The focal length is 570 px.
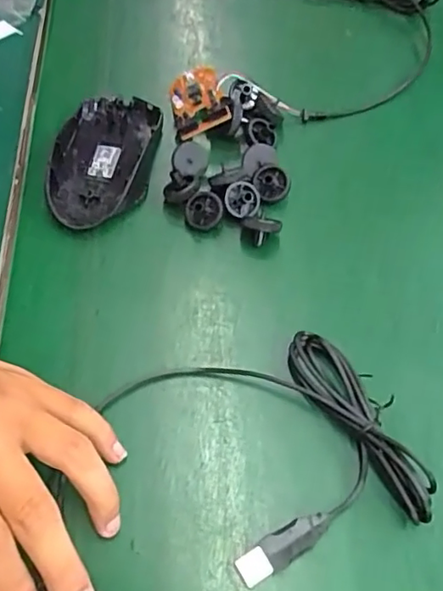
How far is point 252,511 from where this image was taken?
270 mm

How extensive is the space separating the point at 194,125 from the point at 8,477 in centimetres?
25.5

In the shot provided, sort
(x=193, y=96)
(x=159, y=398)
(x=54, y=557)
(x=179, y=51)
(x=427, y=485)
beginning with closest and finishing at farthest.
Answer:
1. (x=54, y=557)
2. (x=427, y=485)
3. (x=159, y=398)
4. (x=193, y=96)
5. (x=179, y=51)

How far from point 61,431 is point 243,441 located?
0.309ft

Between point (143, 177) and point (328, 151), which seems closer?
point (143, 177)

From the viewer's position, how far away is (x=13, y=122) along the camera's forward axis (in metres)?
0.398

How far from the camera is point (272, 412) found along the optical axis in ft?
0.979

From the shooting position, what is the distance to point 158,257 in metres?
0.378

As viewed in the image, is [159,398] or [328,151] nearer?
[159,398]

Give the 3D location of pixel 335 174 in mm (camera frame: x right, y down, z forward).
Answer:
(80, -85, 404)

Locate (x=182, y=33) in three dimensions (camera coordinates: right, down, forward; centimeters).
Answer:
(-3.1, -20.8, 44.9)

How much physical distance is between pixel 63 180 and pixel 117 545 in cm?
22.5

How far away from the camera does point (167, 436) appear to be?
28.5 cm

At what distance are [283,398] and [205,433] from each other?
0.153 feet

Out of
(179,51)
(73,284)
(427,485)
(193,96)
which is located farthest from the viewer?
(179,51)

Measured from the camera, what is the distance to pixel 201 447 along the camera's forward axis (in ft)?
0.931

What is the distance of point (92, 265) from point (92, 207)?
0.040 metres

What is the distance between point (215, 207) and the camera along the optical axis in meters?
0.346

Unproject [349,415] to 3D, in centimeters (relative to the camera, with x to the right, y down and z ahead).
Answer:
(6.2, 5.9, 28.1)

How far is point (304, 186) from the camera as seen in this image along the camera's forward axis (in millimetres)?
402

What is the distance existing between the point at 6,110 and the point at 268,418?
0.946 ft

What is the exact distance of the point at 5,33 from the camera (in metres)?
0.442

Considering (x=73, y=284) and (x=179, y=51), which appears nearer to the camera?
(x=73, y=284)
